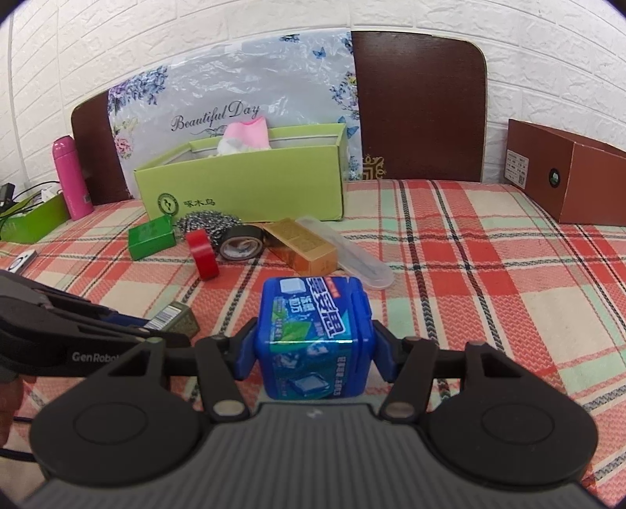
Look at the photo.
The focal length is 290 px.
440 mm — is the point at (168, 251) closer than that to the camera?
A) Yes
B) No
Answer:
A
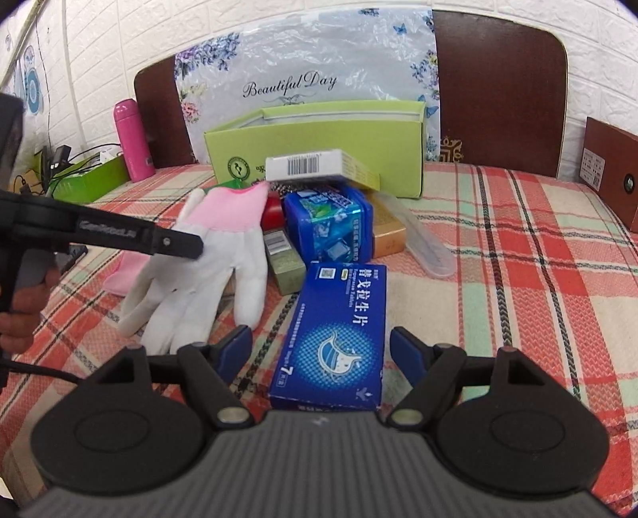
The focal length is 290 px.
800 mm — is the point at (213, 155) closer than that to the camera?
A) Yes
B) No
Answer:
A
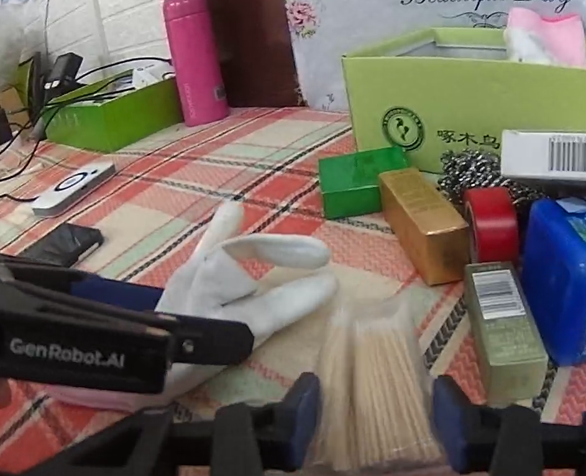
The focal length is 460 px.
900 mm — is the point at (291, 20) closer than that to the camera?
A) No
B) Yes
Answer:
B
